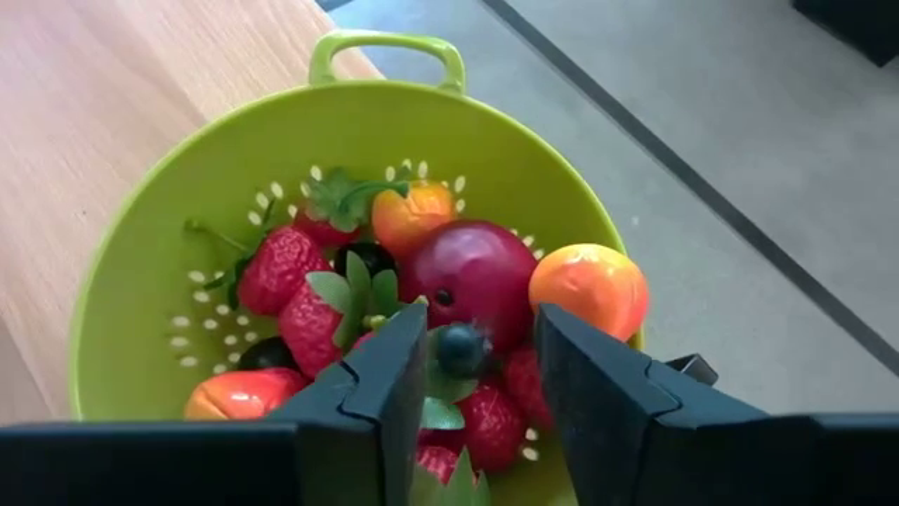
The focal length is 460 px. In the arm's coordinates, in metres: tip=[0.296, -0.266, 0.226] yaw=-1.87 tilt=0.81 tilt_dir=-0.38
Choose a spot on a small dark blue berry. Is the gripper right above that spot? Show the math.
Small dark blue berry: at (461, 349)
Going straight down, the gripper lands at: (481, 342)
Error right in the picture ≈ -0.005 m
Error up in the picture ≈ -0.003 m
Picture right, in the arm's axes = (cos(yaw), sin(yaw)) = (cos(-1.87), sin(-1.87)) = (-0.295, -0.956)
Picture up, in the arm's axes = (-sin(yaw), cos(yaw)) = (0.956, -0.295)
Move = error right × picture right + error up × picture up = -0.005 × (-0.295, -0.956) + (-0.003) × (0.956, -0.295) = (-0.001, 0.006) m
New position = tip + move = (0.296, -0.266) + (-0.001, 0.006) = (0.295, -0.260) m
Distance to move = √((-0.001)² + 0.006²) = 0.006 m
Lined up (within 0.02 m)? 0.006 < 0.02, so yes
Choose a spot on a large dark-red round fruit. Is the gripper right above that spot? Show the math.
Large dark-red round fruit: at (475, 271)
Going straight down, the gripper lands at: (481, 342)
Error right in the picture ≈ 0.000 m
Error up in the picture ≈ 0.021 m
Picture right, in the arm's axes = (cos(yaw), sin(yaw)) = (cos(-1.87), sin(-1.87)) = (-0.295, -0.956)
Picture up, in the arm's axes = (-sin(yaw), cos(yaw)) = (0.956, -0.295)
Move = error right × picture right + error up × picture up = 0.000 × (-0.295, -0.956) + 0.021 × (0.956, -0.295) = (0.020, -0.006) m
New position = tip + move = (0.296, -0.266) + (0.020, -0.006) = (0.316, -0.272) m
Distance to move = √(0.020² + (-0.006)²) = 0.021 m
Lined up (within 0.02 m)? 0.021 ≥ 0.02, so no
